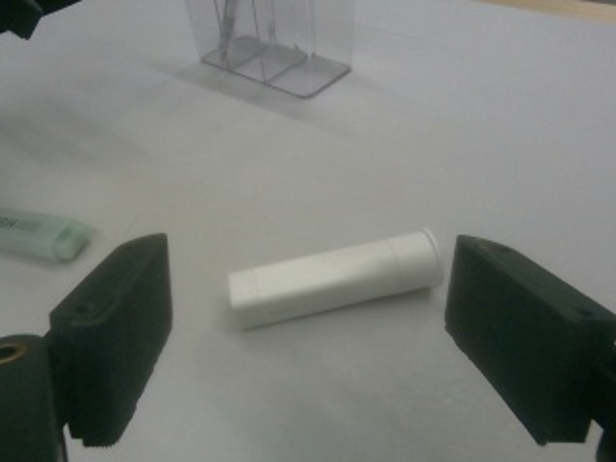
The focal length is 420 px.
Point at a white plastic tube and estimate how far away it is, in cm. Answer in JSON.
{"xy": [289, 289], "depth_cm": 17.2}
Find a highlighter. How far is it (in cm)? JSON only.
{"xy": [37, 235], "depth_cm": 22.1}
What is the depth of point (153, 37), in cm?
41.5
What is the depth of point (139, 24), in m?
0.445
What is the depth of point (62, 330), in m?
0.064
